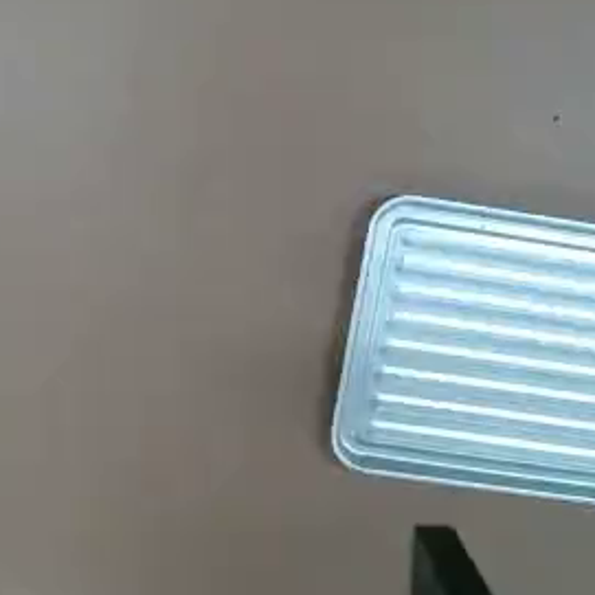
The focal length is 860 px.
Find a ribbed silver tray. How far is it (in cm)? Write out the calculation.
Position in the image: (530, 350)
Edges: (505, 490), (551, 217)
Apparent size = sqrt((551 - 505)**2 + (490 - 217)**2) = 277 px
Real size ~ 19.9 cm
Distance = focal length * real size / apparent size = 860 * 19.9 / 277 = 61.8 cm
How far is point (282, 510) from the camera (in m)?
0.620
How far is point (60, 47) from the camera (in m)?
0.571
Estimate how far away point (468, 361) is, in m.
0.607
